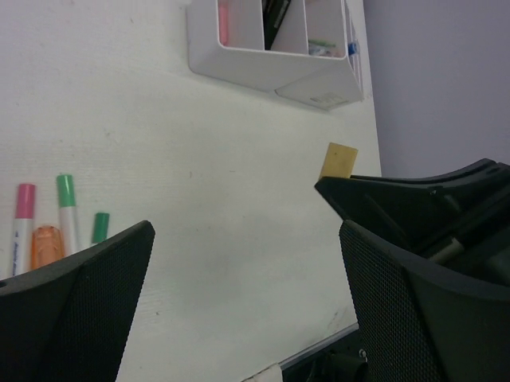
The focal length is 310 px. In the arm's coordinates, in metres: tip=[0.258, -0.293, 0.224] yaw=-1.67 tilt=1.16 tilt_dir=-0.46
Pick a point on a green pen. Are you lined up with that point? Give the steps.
Green pen: pixel (100, 232)
Going straight down, the gripper lands at: (113, 248)
Gap right in the picture ≈ -0.016 m
Gap up in the picture ≈ 0.016 m
Picture right, in the arm's axes = (cos(yaw), sin(yaw)) = (cos(-1.67), sin(-1.67)) = (-0.099, -0.995)
Picture up, in the arm's axes = (-sin(yaw), cos(yaw)) = (0.995, -0.099)
Move = gap right × picture right + gap up × picture up = -0.016 × (-0.099, -0.995) + 0.016 × (0.995, -0.099) = (0.018, 0.014) m
Goal = tip + move = (0.258, -0.293) + (0.018, 0.014) = (0.276, -0.279) m
Distance to move = √(0.018² + 0.014²) = 0.023 m
Lined up (within 0.02 m)? 0.023 ≥ 0.02, so no
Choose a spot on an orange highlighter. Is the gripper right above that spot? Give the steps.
Orange highlighter: pixel (46, 240)
Going straight down, the gripper lands at: (113, 248)
Gap right in the picture ≈ -0.058 m
Gap up in the picture ≈ 0.006 m
Picture right, in the arm's axes = (cos(yaw), sin(yaw)) = (cos(-1.67), sin(-1.67)) = (-0.099, -0.995)
Picture up, in the arm's axes = (-sin(yaw), cos(yaw)) = (0.995, -0.099)
Move = gap right × picture right + gap up × picture up = -0.058 × (-0.099, -0.995) + 0.006 × (0.995, -0.099) = (0.012, 0.057) m
Goal = tip + move = (0.258, -0.293) + (0.012, 0.057) = (0.270, -0.236) m
Distance to move = √(0.012² + 0.057²) = 0.058 m
Lined up (within 0.02 m)? 0.058 ≥ 0.02, so no
